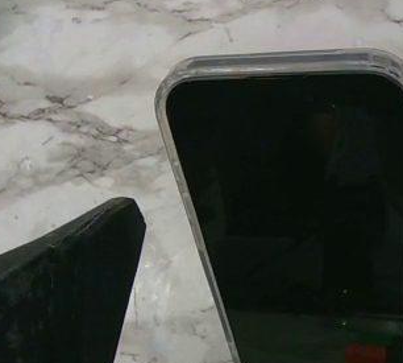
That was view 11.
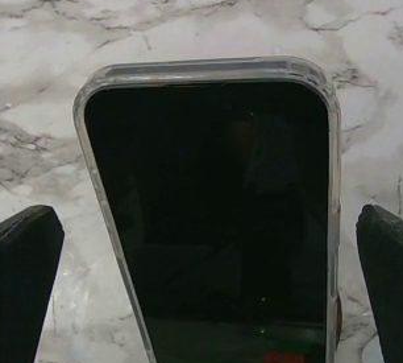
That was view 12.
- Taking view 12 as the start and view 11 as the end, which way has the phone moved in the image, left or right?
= right
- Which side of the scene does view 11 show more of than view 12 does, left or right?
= left
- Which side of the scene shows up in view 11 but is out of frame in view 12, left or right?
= left
